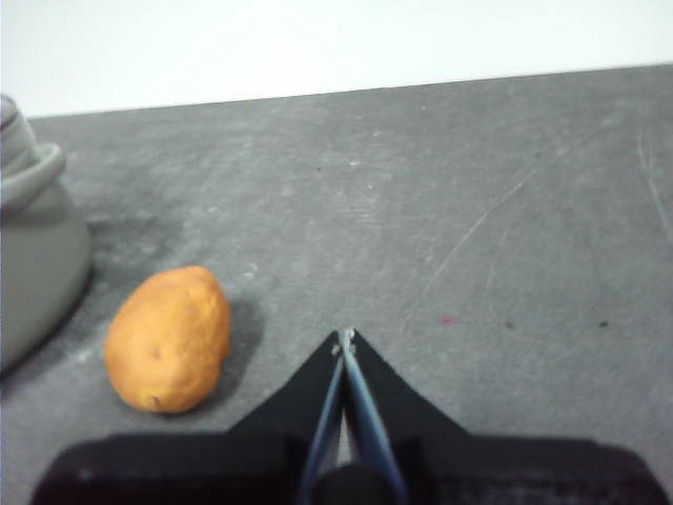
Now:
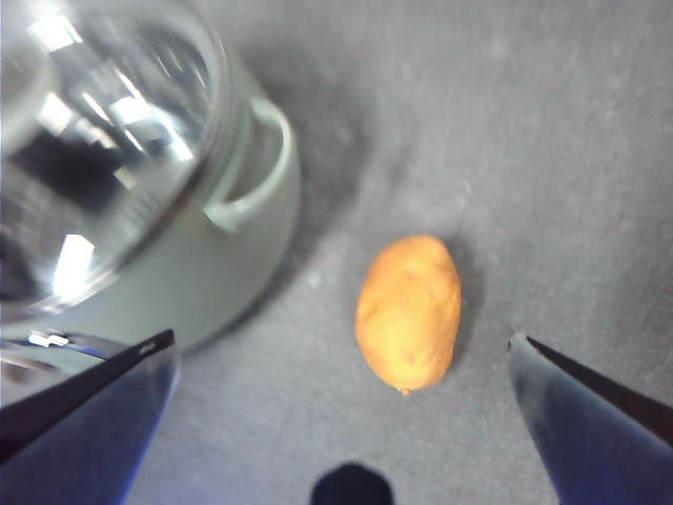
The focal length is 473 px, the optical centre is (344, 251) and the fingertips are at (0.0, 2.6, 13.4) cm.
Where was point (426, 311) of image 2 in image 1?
[178, 304]
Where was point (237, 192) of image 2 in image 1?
out of view
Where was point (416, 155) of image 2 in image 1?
[212, 252]
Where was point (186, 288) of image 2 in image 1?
out of view
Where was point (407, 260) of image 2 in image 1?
[170, 276]
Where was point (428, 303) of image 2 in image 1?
[182, 298]
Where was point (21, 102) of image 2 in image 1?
out of view
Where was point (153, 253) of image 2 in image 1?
out of view
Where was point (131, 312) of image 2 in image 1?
out of view
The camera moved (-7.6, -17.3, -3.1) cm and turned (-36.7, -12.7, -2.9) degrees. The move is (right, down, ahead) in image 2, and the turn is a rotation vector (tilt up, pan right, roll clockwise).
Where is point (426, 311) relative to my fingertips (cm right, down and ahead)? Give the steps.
Match in image 1: (178, 304)
Lens distortion: small
Without the rotation = (178, 304) rotated by (36.7, 12.7, 2.9) degrees = (282, -28)
Disparity in y = -28 − 311 = -339 px
Pixels from centre = -28 − 251 = -279 px
Depth = (focal length × move down − pixels from centre × move ahead) / disparity = (473 × (-17.3) − (-279) × (-3.1)) / (-339) = (-8182.9 − 864.9) / (-339) = -9047.8 / (-339) = 26.7 cm
Right of the camera = (x − centre x) × depth / focal length = (426 − 344) × 26.7 / 473 = 4.6 cm
Down from the camera = (y − centre y) × depth / focal length = (311 − 251) × 26.7 / 473 = 3.4 cm
Offset = (right, down, depth) − fingertips = (4.6, 3.4, 26.7) − (0.0, 2.6, 13.4) = (4.6, 0.8, 13.3) cm
Would the fingertips close on that exact spot? no
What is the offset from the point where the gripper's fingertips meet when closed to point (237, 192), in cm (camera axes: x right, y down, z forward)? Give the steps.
Match in image 1: out of view, so can't triangulate
Depth by eye ≈ 25.9 cm
Right of the camera = (x − centre x) × depth / focal length = (237 − 344) × 25.9 / 473 = -5.9 cm
Down from the camera = (y − centre y) × depth / focal length = (192 − 251) × 25.9 / 473 = -3.2 cm
Offset = (right, down, depth) − fingertips = (-5.9, -3.2, 25.9) − (0.0, 2.6, 13.4) = (-5.9, -5.8, 12.5) cm
Would the fingertips close on that exact spot? no
